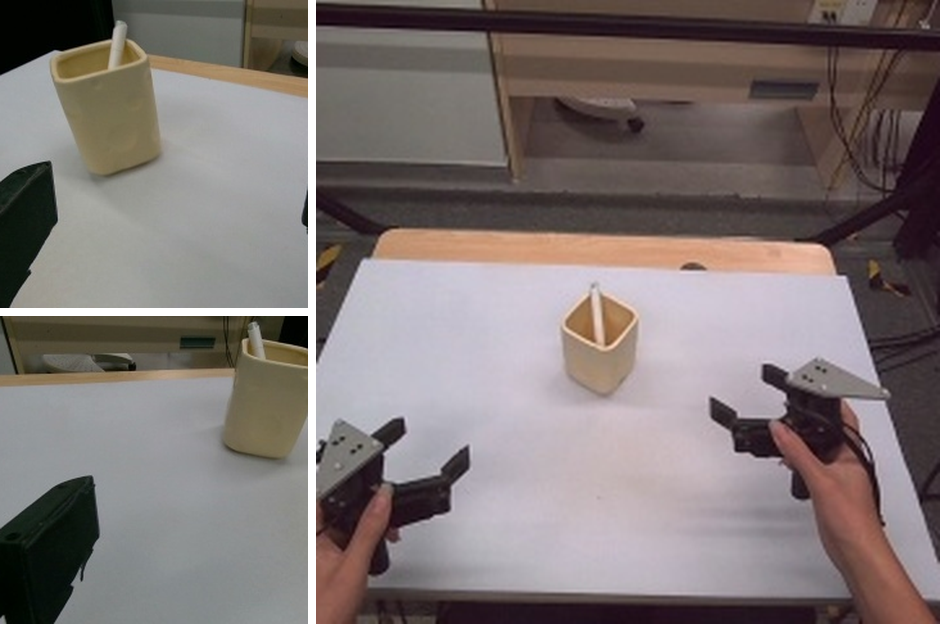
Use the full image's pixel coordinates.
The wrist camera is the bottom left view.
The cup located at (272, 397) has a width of 8.2 centimetres.
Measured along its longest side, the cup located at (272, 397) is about 13.2 centimetres.
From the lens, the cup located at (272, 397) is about 27.6 centimetres away.
